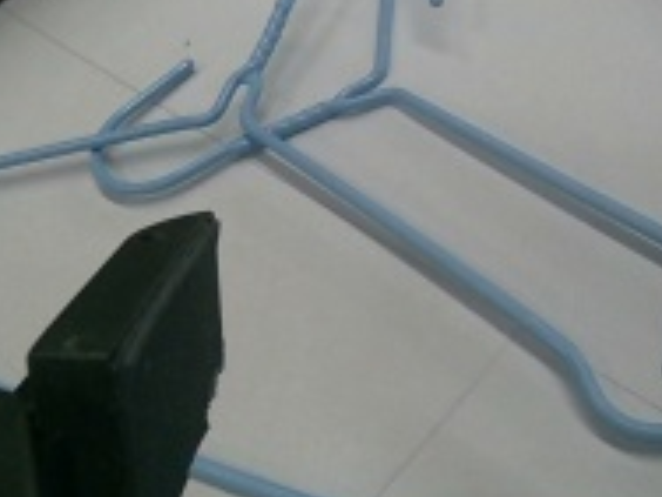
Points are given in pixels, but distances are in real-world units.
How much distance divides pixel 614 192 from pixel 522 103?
43 millimetres

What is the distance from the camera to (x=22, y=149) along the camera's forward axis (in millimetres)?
281

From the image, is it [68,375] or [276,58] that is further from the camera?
[276,58]

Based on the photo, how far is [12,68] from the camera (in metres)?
0.314

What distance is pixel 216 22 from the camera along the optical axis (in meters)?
0.295

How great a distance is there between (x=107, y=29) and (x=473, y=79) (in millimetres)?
157

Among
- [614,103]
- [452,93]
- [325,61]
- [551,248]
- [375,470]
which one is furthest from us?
[325,61]

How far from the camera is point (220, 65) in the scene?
27.9 centimetres

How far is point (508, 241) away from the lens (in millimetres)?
199

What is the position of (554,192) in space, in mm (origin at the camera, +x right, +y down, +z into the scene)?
(61, -15, 204)

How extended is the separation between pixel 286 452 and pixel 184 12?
0.634 feet

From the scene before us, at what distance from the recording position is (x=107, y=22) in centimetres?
31.5

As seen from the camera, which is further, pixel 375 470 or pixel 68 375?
pixel 375 470

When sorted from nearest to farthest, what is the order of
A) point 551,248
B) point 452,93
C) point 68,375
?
point 68,375
point 551,248
point 452,93

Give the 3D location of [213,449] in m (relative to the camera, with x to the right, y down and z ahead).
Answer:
(-0.028, 0.048, 0.188)

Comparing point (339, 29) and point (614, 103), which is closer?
point (614, 103)

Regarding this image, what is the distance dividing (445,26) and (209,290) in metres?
0.190

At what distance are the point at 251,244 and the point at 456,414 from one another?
80 mm

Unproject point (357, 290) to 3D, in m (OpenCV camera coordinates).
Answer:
(0.007, 0.011, 0.204)

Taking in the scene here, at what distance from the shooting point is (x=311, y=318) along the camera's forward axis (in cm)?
20.3

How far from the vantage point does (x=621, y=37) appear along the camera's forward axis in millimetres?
231

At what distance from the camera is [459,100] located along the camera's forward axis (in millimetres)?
235

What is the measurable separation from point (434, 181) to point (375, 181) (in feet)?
0.059
